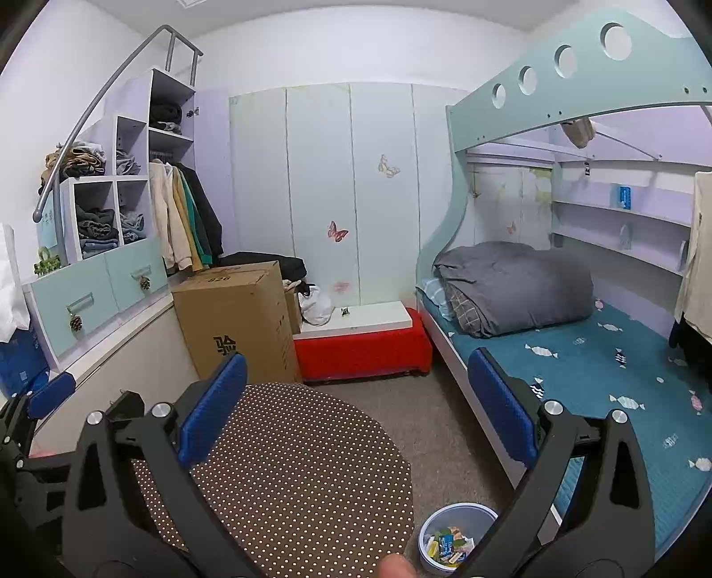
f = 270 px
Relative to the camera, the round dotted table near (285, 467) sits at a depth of 0.4 metres.
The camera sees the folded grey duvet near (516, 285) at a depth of 1.2 metres.
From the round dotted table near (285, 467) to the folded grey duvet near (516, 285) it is 1.2 metres.
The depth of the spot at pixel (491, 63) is 1.4 metres.
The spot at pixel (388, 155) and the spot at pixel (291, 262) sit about 0.9 metres from each other.
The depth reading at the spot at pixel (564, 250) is 1.3 metres.
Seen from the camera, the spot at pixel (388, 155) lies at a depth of 1.6 metres.
